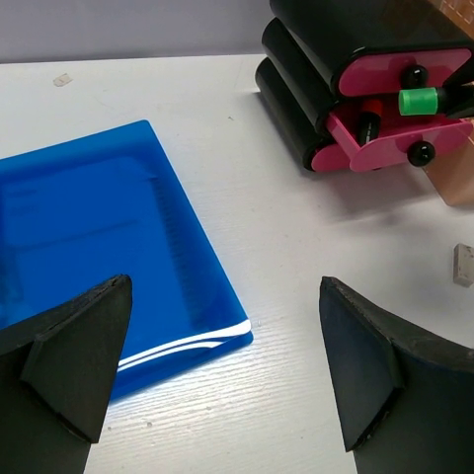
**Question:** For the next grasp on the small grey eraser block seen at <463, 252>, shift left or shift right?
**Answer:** right

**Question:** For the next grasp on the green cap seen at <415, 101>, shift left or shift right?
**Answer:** right

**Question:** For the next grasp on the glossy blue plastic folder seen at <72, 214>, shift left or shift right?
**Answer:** left

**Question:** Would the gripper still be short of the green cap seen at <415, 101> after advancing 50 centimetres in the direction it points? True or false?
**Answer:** false

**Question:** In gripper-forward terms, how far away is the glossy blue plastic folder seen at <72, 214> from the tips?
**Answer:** 21.7 centimetres

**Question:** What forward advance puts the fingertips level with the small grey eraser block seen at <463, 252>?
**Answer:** 21.7 centimetres

